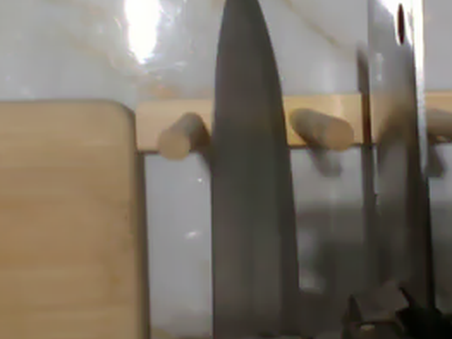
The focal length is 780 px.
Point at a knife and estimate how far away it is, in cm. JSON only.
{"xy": [255, 272], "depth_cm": 25.6}
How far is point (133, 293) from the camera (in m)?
0.272
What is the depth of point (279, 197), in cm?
26.1
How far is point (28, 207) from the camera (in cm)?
26.8
